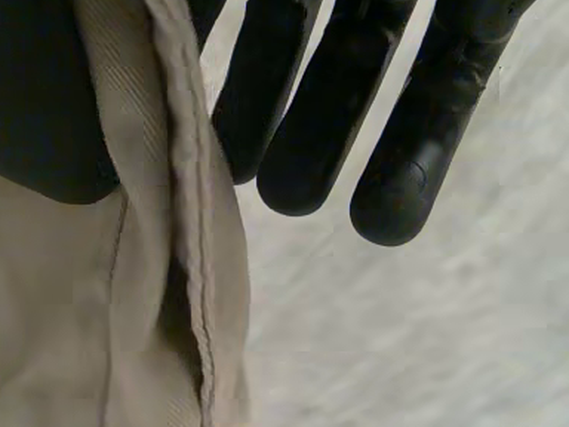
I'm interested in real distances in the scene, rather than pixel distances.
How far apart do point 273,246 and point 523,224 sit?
0.784ft

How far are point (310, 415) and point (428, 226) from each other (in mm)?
218

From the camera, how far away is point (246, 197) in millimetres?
645

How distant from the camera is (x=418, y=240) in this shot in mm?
585

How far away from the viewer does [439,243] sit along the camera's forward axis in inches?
22.81

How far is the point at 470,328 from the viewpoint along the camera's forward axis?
55.6 centimetres

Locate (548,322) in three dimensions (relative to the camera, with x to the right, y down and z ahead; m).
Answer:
(0.230, 0.096, 0.540)

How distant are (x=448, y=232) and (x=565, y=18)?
231 millimetres

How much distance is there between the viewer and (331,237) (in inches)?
24.00

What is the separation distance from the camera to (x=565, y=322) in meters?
0.536

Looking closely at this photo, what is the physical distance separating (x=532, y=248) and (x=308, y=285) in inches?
8.20

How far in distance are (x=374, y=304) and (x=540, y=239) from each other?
0.521 ft

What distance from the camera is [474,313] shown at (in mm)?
557

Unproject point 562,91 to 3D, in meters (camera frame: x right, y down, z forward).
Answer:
(0.256, -0.113, 0.580)

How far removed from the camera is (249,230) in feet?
2.091

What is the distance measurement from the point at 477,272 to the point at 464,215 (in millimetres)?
55

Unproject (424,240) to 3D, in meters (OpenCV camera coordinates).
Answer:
(0.133, 0.027, 0.584)

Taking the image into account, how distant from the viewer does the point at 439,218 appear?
0.585m
